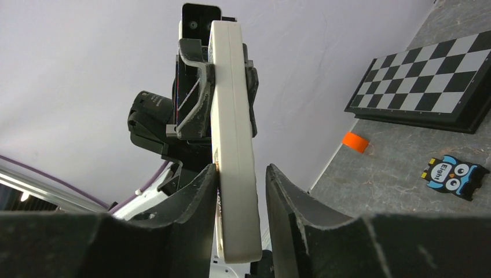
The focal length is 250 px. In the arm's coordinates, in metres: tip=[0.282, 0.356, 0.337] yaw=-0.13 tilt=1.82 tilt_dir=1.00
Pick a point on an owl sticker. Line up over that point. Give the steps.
Owl sticker: pixel (454, 176)
Where the gripper would land: (241, 167)
Error right in the image: about 0.060 m
Error up in the image: about 0.168 m (measured parallel to the ground, though from here the point appears below the landing spot)
Image right, in the arm's axes = (cos(yaw), sin(yaw)) = (cos(-0.13), sin(-0.13)) = (0.992, -0.130)
Image up, in the arm's axes = (-sin(yaw), cos(yaw)) = (0.130, 0.992)
Move = error right * image right + error up * image up = 0.060 * (0.992, -0.130) + 0.168 * (0.130, 0.992) = (0.081, 0.159) m
Target = tip + move = (0.282, 0.356) + (0.081, 0.159) = (0.363, 0.515) m
Distance to move = sqrt(0.081^2 + 0.159^2) = 0.178 m
Already lined up (within 0.02 m)? 0.178 >= 0.02, so no
